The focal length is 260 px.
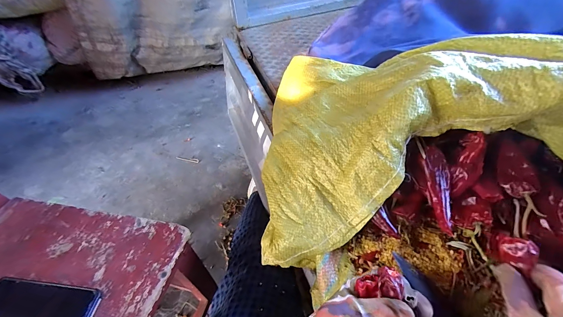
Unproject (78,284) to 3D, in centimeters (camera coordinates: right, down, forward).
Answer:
(-32.0, 19.9, 41.5)

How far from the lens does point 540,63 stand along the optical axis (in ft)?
0.870

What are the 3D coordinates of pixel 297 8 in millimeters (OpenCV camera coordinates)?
(54, -516, 905)

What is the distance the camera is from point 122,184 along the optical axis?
1.358 meters

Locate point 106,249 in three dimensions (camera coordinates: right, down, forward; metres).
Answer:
(-0.306, 0.159, 0.459)

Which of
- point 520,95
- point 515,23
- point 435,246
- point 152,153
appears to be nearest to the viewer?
point 520,95

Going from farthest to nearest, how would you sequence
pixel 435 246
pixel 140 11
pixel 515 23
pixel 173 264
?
pixel 140 11 > pixel 515 23 > pixel 173 264 > pixel 435 246

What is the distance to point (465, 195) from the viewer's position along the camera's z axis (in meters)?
0.318

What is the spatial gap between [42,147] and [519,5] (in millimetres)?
2906

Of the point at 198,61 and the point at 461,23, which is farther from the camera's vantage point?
the point at 198,61

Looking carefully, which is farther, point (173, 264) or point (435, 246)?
point (173, 264)

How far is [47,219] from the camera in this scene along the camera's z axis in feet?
1.690

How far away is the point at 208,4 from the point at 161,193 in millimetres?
1137

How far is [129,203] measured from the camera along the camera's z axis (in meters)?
1.262

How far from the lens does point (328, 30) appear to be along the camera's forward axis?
678 millimetres

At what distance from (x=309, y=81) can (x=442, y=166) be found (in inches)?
10.23

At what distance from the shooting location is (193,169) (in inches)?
52.47

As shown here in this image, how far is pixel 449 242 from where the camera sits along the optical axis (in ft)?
1.145

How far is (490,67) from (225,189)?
3.504 feet

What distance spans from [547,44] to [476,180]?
0.536 ft

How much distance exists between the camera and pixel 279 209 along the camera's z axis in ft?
1.272

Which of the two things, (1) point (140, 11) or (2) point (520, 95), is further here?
(1) point (140, 11)

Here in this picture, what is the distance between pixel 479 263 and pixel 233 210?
90.0cm
